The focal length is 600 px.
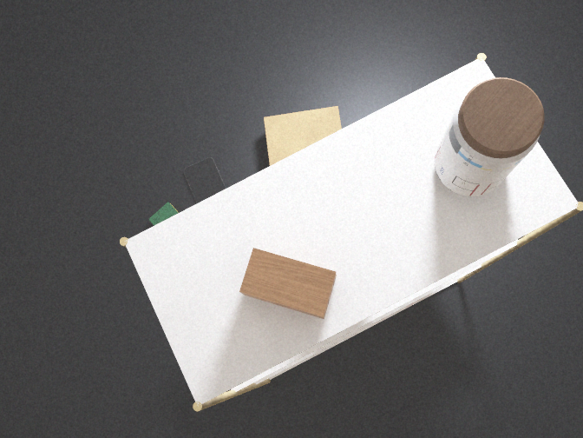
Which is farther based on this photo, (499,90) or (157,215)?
(157,215)

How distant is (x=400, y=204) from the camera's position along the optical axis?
0.635 metres

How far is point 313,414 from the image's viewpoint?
1203 mm

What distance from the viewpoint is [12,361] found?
1272 mm

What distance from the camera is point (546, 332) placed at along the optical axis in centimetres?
120.5

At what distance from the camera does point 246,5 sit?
4.642ft

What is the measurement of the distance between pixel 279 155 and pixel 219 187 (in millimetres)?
162

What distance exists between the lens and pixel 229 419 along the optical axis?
1.213 meters

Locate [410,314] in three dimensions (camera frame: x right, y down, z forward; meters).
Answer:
(0.243, 0.193, 1.232)

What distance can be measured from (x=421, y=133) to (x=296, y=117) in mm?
632

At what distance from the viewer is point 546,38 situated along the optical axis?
52.78 inches

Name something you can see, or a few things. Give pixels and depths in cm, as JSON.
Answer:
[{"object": "jar", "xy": [488, 136], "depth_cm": 50.6}, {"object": "block", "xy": [288, 282], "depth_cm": 59.0}]

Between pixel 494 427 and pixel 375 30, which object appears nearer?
pixel 494 427

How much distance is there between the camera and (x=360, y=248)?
62.8 cm

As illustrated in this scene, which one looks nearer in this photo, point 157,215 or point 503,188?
point 503,188

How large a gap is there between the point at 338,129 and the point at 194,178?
333 mm

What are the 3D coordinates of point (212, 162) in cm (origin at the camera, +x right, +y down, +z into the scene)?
(-17.5, -12.3, 132.7)

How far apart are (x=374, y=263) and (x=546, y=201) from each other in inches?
7.38
